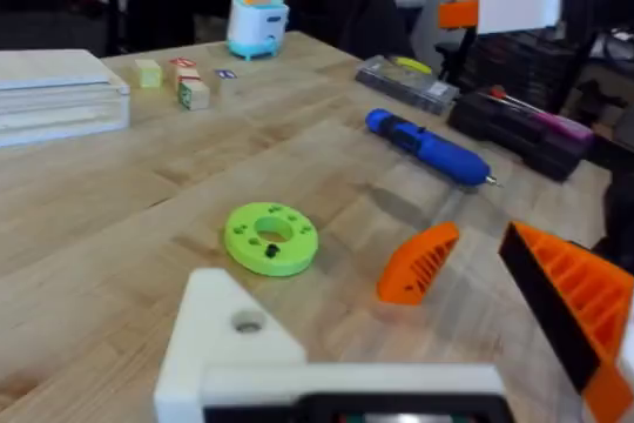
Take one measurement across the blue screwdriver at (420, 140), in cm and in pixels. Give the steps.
Physical size ~ 21.4 cm
Opposite edges: (372, 112), (493, 184)
Apparent size = sqrt((493 - 372)**2 + (184 - 112)**2) = 141 px
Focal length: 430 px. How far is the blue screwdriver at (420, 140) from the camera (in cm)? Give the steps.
Distance = focal length * physical size / apparent size = 430 * 21.4 / 141 = 65.3 cm
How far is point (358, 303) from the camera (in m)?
0.381
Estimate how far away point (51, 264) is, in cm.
33.1
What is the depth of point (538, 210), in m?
0.617
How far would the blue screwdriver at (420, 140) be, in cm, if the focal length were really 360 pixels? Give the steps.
Distance = focal length * physical size / apparent size = 360 * 21.4 / 141 = 54.6 cm
